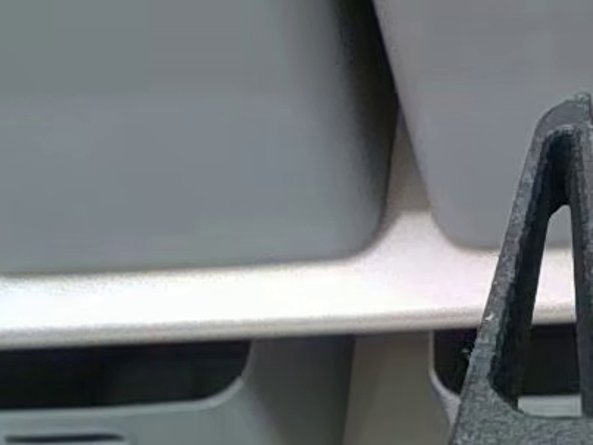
Compare the depth of point x=265, y=369 and point x=215, y=246; which is closer to the camera? point x=215, y=246
depth from camera for point x=280, y=245 20.5 inches
Depth estimate for point x=200, y=229, please. 20.2 inches
Point x=146, y=142 — depth? 18.1 inches
Estimate how far from the lens point x=355, y=6 is. 16.4 inches
Is distance camera to point x=219, y=148 smaller than 9 inches? Write 1 for yes and 0 for no. 0
